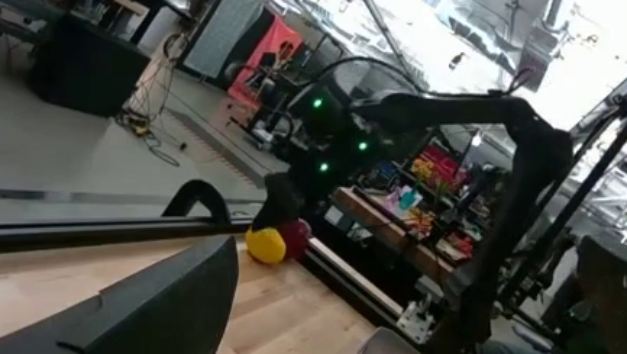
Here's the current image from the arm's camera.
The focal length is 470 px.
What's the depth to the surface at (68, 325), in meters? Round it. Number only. 0.07
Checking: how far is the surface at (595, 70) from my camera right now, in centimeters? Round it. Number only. 431
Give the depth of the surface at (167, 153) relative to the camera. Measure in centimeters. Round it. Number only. 395
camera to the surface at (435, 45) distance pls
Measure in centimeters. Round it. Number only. 534
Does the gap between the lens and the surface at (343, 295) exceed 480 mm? yes
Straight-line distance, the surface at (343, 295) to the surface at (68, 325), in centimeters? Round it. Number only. 74
